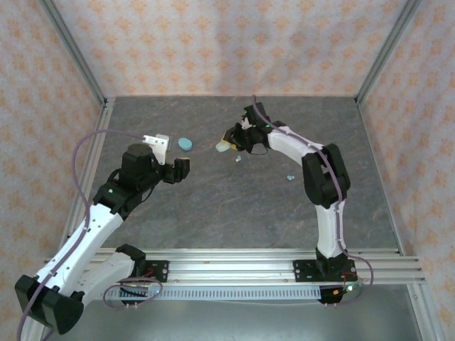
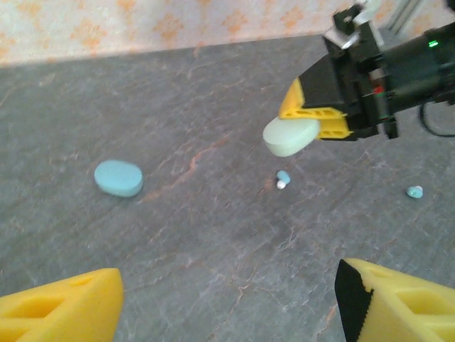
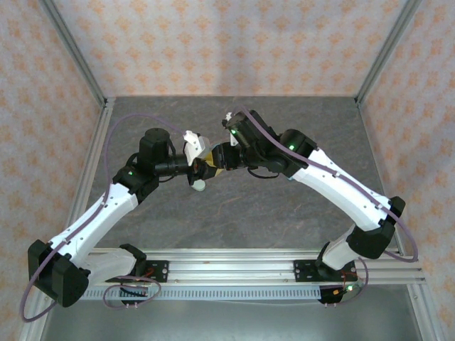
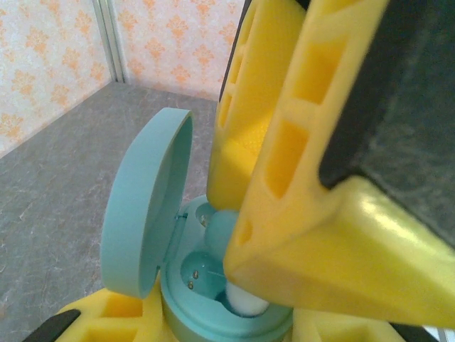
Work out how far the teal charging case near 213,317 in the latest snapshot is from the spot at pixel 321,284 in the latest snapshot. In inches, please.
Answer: About 1.3 inches
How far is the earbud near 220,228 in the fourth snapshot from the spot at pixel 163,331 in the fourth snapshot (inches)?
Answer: About 1.1 inches
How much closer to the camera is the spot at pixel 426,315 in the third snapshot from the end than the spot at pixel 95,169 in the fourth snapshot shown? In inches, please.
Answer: 18.7 inches
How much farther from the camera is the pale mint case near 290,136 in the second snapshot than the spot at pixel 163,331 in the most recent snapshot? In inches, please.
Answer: 8.2 inches
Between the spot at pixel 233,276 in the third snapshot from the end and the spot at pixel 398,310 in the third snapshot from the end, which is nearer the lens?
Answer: The spot at pixel 398,310 in the third snapshot from the end
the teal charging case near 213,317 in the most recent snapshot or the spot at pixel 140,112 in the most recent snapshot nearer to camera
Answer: The teal charging case near 213,317 in the most recent snapshot
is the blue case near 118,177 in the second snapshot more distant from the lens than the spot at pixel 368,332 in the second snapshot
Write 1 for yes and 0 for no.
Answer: 1
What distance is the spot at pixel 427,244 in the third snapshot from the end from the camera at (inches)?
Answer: About 15.3 inches
